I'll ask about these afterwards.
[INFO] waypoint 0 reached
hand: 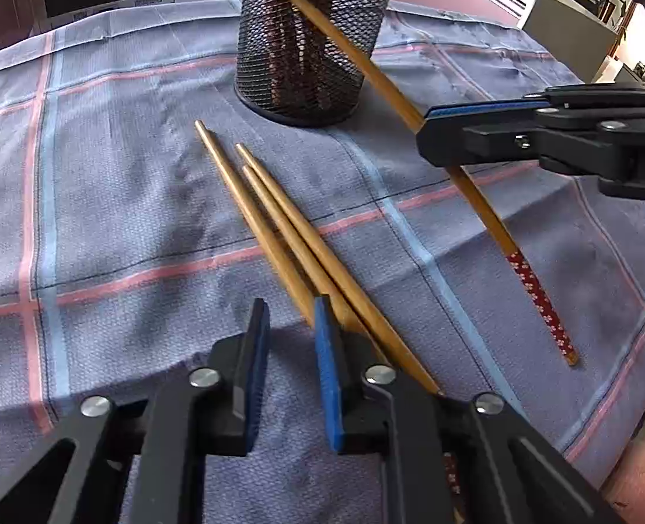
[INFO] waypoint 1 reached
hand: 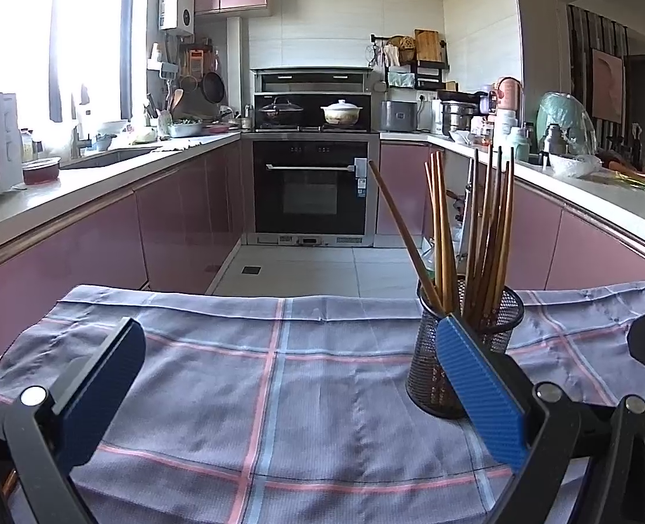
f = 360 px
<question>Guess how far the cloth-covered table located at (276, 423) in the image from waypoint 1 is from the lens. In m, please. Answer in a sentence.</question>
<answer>It's roughly 0.275 meters from the lens.</answer>
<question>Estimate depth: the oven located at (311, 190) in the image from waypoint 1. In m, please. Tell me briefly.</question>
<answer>Roughly 2.418 meters from the viewpoint.</answer>
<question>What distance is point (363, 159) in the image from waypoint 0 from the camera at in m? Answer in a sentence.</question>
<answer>It's 0.189 meters away.</answer>
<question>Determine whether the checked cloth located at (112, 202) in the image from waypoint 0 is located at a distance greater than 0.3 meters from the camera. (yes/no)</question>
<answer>No</answer>
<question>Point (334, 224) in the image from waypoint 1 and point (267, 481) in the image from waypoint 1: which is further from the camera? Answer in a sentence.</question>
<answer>The more distant is point (334, 224) in the image from waypoint 1.</answer>
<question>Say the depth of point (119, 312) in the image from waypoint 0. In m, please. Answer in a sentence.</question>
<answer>Point (119, 312) in the image from waypoint 0 sits about 0.121 meters away.</answer>
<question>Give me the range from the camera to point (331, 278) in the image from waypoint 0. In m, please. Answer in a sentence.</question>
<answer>The depth is 0.150 meters.</answer>
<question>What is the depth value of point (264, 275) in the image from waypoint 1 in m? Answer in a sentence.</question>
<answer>That's 2.162 meters.</answer>
